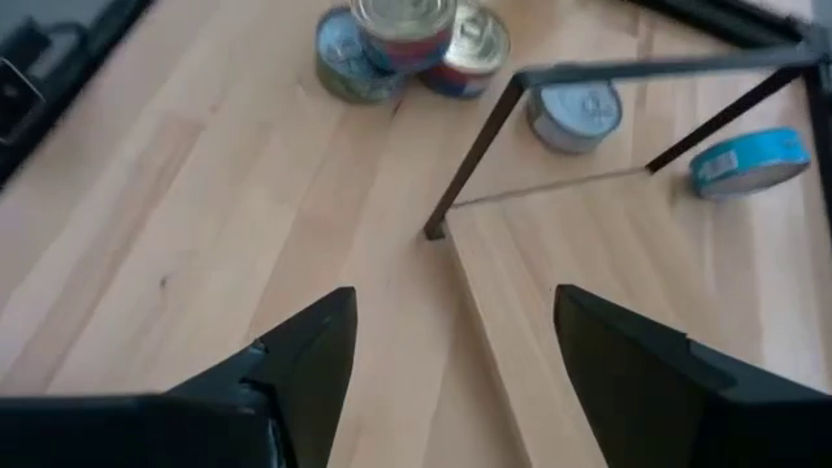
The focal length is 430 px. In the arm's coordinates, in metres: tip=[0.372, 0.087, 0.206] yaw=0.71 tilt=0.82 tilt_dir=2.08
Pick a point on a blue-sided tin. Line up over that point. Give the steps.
Blue-sided tin: at (761, 157)
Going straight down, the gripper lands at: (368, 384)
Error right in the image ≈ 0.326 m
Error up in the image ≈ 0.186 m
Image right, in the arm's axes = (cos(yaw), sin(yaw)) = (cos(0.71), sin(0.71)) = (0.758, 0.652)
Image up, in the arm's axes = (-sin(yaw), cos(yaw)) = (-0.652, 0.758)
Move = error right × image right + error up × image up = 0.326 × (0.758, 0.652) + 0.186 × (-0.652, 0.758) = (0.126, 0.354) m
Target = tip + move = (0.372, 0.087) + (0.126, 0.354) = (0.498, 0.441) m
Length of the move = √(0.126² + 0.354²) = 0.376 m
Lined up before moving (within 0.02 m)? 0.376 ≥ 0.02, so no
